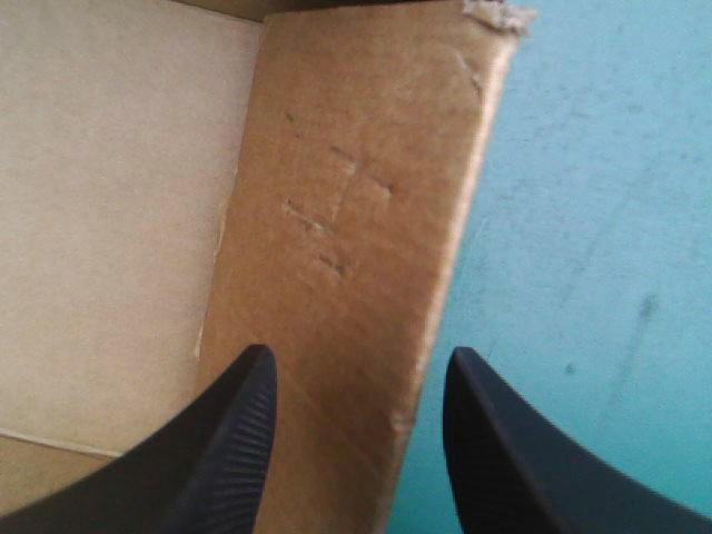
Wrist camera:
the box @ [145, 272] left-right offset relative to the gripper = 79 mm to the left.
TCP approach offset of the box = 85 mm.
